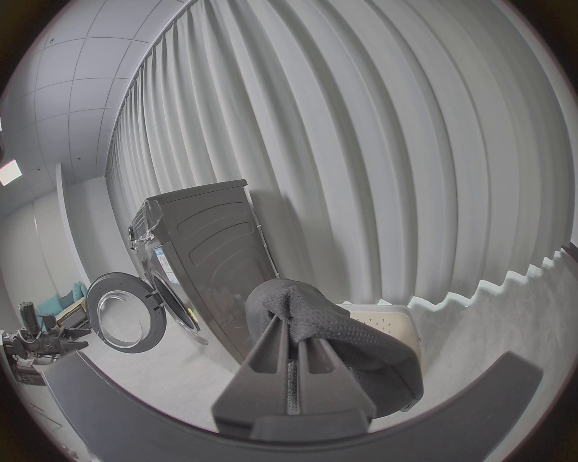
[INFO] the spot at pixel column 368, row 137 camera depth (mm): 521
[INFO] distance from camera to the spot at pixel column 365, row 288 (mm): 725
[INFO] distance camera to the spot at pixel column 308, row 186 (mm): 699
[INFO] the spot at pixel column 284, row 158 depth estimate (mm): 648
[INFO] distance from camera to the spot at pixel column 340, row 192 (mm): 646
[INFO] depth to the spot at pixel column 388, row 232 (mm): 621
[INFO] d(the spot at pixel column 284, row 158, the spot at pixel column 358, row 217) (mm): 406
